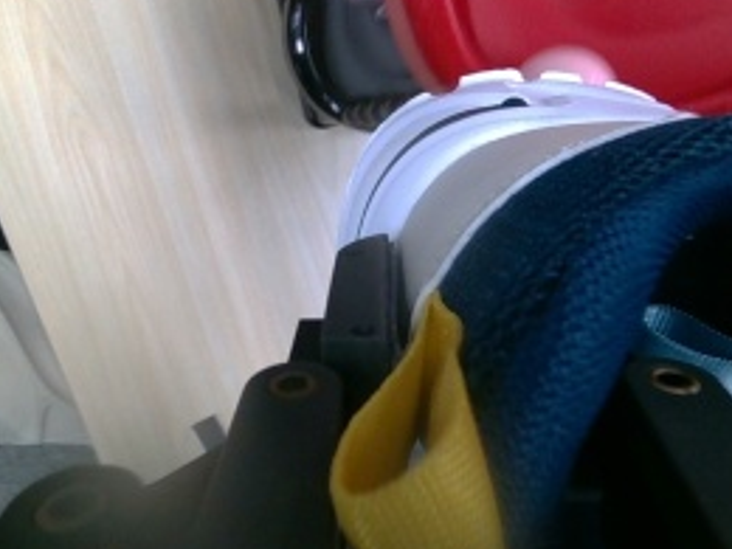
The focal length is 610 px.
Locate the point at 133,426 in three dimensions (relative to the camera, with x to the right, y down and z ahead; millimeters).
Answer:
(-186, 122, 503)

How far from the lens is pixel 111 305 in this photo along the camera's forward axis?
1.567 ft

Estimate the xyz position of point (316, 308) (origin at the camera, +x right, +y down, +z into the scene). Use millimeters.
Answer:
(-41, 28, 518)

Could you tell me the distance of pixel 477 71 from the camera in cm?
18.6

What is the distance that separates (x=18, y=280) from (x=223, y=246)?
0.713 ft

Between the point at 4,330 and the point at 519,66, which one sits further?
the point at 4,330

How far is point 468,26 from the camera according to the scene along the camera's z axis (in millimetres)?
186

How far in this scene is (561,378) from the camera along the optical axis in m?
0.069

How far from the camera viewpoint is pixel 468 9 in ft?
0.609

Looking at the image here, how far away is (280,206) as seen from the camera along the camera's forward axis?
0.491 m

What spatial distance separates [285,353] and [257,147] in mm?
171

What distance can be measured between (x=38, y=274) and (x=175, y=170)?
0.413 ft

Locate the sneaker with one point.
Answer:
(671, 251)

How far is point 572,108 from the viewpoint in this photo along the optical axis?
15.7 centimetres

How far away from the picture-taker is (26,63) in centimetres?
42.5

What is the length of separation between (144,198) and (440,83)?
1.096 feet

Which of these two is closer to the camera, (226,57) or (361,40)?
(361,40)

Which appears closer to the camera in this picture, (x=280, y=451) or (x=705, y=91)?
(x=280, y=451)
